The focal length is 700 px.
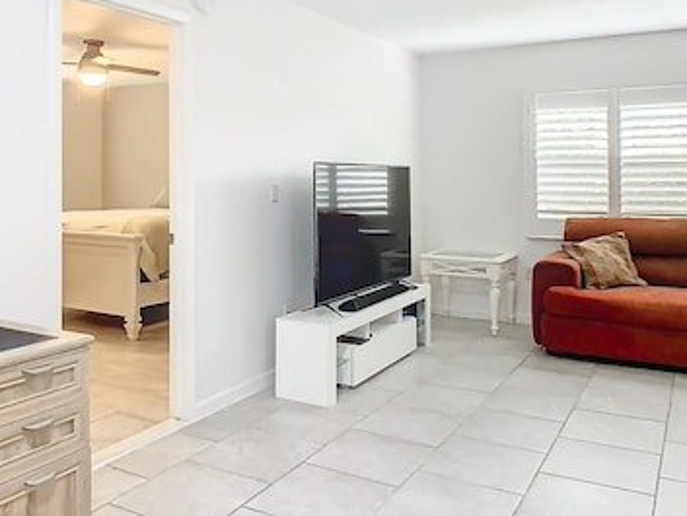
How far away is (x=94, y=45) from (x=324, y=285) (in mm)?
3182

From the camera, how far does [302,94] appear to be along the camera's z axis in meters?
4.58

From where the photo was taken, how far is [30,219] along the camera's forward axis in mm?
2677

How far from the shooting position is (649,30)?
5.52 m

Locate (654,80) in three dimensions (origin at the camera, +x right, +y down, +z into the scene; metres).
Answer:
(2.48, -1.43, 5.68)

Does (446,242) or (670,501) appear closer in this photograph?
(670,501)

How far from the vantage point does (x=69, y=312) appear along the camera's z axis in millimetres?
6178

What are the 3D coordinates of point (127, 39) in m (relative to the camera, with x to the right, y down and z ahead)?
(-1.86, -1.88, 5.73)

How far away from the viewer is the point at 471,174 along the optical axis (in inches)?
255

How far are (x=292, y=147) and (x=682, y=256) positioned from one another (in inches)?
121

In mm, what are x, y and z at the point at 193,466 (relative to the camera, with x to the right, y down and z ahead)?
(-674, 915, 3168)

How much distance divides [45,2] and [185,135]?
1.05 meters

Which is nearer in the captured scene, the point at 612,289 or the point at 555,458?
the point at 555,458

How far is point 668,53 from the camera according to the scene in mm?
5617

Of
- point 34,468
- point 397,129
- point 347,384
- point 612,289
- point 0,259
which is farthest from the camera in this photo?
point 397,129

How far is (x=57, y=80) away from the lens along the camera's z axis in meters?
2.74

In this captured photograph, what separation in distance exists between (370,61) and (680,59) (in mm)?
2425

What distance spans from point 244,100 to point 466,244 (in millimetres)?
3176

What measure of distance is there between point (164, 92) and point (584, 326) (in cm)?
568

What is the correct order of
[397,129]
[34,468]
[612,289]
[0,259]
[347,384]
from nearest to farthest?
[34,468]
[0,259]
[347,384]
[612,289]
[397,129]

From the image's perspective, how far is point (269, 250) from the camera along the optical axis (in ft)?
14.1

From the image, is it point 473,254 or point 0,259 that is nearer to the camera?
point 0,259

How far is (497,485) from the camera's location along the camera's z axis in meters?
3.07
